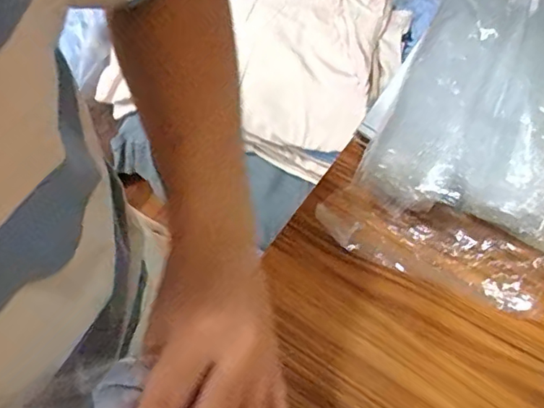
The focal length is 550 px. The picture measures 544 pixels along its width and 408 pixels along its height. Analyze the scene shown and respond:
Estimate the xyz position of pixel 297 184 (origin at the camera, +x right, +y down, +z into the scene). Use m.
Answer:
(0.042, -0.031, 0.890)

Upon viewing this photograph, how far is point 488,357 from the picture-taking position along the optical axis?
44.5 cm

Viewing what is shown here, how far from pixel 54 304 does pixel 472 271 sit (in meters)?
0.343

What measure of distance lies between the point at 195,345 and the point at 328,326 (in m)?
0.216

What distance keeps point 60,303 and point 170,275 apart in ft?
0.255

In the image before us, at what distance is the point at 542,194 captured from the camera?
0.421 meters

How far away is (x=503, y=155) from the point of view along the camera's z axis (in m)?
0.438

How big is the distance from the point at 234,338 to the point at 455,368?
0.800 feet

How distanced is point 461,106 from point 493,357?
0.714ft

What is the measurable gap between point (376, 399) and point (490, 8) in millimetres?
366

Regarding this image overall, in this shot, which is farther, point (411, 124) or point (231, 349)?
point (411, 124)

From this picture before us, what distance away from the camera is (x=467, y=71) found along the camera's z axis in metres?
0.507

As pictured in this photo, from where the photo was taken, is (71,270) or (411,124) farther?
(411,124)

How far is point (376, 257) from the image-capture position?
49.5cm

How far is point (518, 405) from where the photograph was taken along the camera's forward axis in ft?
1.397

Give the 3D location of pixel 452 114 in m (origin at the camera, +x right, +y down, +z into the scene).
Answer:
(0.158, -0.078, 0.477)

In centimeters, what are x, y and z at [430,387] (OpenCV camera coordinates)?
(13.3, 15.3, 44.1)

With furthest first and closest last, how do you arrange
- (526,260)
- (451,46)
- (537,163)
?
(451,46)
(526,260)
(537,163)

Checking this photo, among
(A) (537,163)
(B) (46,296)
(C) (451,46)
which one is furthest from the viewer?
(C) (451,46)

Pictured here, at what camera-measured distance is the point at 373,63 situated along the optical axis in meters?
0.799

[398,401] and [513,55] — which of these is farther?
[513,55]

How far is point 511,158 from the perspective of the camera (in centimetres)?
43.3

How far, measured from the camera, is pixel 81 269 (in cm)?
34.3
